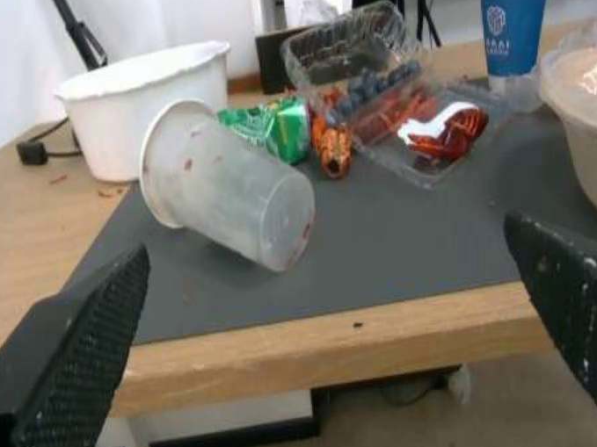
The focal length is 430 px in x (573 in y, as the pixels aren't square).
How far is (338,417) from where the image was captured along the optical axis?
123.8 centimetres

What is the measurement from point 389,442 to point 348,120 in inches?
35.63

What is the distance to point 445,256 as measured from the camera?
30.5 centimetres

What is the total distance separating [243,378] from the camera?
26.1 cm

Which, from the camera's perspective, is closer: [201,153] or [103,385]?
[103,385]

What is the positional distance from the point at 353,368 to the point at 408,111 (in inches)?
11.60

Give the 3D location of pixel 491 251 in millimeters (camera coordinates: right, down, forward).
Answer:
(134, 14, 301)

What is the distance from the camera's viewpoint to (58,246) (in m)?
0.421

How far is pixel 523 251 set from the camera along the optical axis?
11.4 cm

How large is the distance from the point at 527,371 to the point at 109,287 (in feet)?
4.598

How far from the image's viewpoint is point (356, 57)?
1.743ft

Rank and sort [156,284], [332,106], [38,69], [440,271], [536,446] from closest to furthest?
[440,271]
[156,284]
[332,106]
[38,69]
[536,446]

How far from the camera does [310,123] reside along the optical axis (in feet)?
1.532

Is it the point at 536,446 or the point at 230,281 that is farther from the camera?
the point at 536,446

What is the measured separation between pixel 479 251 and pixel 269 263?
148mm

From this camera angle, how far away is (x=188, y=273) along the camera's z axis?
1.113 feet

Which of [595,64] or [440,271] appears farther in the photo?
[595,64]

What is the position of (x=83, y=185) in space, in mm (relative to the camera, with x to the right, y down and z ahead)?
(-278, -37, 543)

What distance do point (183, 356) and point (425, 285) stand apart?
0.159m

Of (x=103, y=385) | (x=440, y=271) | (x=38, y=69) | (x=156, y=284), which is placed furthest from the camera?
(x=38, y=69)

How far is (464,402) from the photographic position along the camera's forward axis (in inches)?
47.74

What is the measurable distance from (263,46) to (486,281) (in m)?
0.543

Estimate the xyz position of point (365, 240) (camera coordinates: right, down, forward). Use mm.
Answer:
(52, 10, 339)
